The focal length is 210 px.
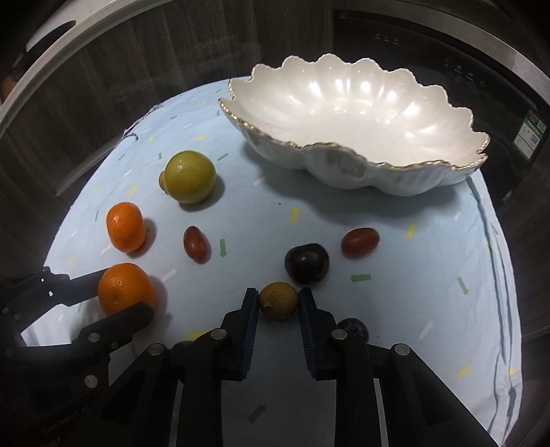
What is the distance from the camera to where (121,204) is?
14.7 cm

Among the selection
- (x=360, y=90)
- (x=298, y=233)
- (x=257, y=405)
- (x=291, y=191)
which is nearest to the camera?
(x=257, y=405)

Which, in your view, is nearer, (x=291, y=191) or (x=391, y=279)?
(x=391, y=279)

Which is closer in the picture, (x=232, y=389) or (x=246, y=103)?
(x=232, y=389)

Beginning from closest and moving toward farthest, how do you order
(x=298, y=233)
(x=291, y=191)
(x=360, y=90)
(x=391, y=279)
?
(x=391, y=279)
(x=298, y=233)
(x=291, y=191)
(x=360, y=90)

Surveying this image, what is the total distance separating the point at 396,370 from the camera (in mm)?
55

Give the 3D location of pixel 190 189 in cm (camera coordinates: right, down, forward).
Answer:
(-6.9, -3.9, 15.8)

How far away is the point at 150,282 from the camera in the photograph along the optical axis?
0.426 ft

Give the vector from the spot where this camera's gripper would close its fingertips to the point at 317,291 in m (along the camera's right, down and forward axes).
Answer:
(0.026, -0.001, 0.004)

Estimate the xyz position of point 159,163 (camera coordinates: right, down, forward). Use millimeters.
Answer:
(-147, -93, 226)

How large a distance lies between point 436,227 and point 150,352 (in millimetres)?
207

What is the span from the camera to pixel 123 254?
16.3cm

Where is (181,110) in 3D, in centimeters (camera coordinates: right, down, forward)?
(-16.9, -22.7, 30.1)

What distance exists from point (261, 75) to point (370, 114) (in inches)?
6.06

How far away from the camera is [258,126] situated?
0.20m

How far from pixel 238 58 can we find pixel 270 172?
477 millimetres

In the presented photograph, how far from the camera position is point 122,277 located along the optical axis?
114mm

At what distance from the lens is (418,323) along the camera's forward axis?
11.0 centimetres

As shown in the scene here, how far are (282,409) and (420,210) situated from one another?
0.602 ft

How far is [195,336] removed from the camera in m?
0.12

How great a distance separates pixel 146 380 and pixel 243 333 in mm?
44

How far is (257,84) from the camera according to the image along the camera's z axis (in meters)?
0.21

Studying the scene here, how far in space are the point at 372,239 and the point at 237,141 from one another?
18.5cm

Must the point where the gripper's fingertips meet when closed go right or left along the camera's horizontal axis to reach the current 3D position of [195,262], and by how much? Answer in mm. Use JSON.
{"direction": "left", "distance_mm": 63}

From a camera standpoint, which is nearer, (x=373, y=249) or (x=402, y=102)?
(x=373, y=249)

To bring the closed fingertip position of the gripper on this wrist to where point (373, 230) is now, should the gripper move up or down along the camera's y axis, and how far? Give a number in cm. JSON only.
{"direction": "up", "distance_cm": 4.1}

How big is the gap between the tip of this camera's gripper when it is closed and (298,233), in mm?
50
